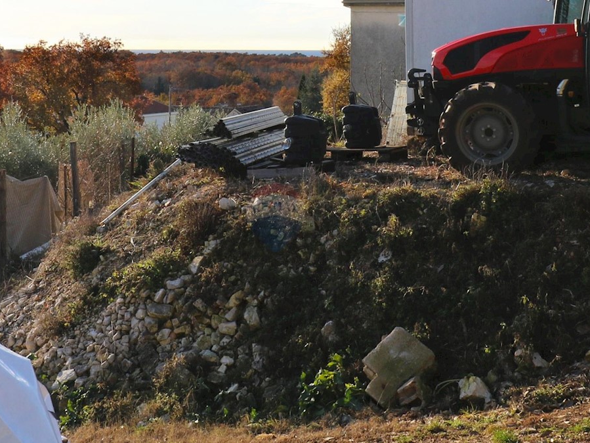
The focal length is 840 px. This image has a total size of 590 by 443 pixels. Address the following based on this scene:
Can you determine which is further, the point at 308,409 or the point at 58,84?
the point at 58,84

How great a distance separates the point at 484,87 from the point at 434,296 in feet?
9.35

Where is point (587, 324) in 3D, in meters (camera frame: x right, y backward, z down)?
(2.77, -8.08, 0.98)

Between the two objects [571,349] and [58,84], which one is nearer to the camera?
[571,349]

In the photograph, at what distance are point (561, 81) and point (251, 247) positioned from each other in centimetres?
420

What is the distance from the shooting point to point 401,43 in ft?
92.4

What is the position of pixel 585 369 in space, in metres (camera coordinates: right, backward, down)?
(2.59, -7.59, 1.32)

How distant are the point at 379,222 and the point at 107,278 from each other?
11.4ft

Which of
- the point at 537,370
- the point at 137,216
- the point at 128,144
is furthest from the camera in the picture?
the point at 128,144

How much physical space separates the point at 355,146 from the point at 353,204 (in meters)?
3.18

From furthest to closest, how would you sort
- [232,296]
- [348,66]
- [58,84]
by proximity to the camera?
[58,84], [348,66], [232,296]

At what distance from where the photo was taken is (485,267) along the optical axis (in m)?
8.86

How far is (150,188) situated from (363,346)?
17.7 ft

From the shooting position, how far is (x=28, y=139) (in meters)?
27.5

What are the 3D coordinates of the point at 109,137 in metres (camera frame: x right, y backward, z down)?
(-4.85, -21.94, -2.20)

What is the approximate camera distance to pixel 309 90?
44779mm

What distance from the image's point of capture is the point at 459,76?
10848mm

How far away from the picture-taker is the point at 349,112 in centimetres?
1323

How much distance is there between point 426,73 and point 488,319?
4043 millimetres

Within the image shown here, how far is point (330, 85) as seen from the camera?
114ft

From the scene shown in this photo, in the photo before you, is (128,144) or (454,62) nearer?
(454,62)

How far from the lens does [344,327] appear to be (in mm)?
8842

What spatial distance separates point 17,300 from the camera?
11.4 meters
